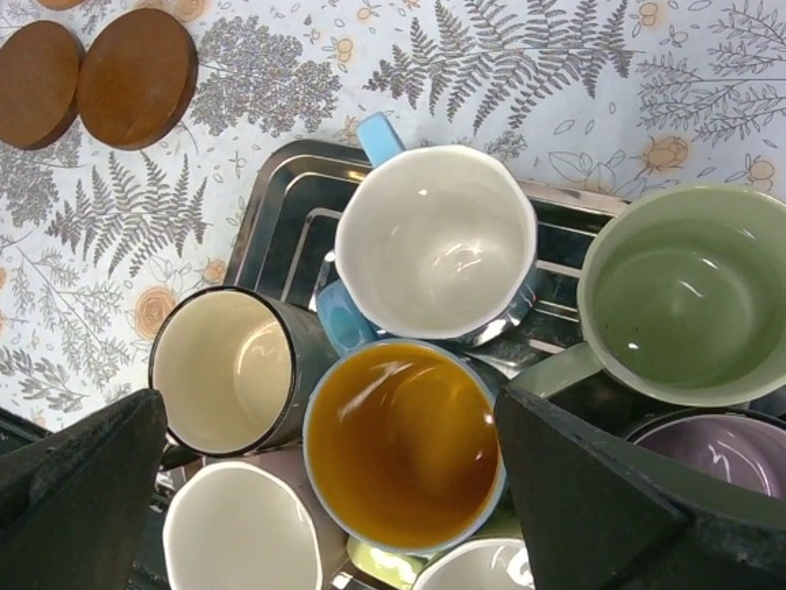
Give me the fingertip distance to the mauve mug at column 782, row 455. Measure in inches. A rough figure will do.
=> 8
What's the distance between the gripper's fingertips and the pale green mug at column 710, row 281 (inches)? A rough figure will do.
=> 10
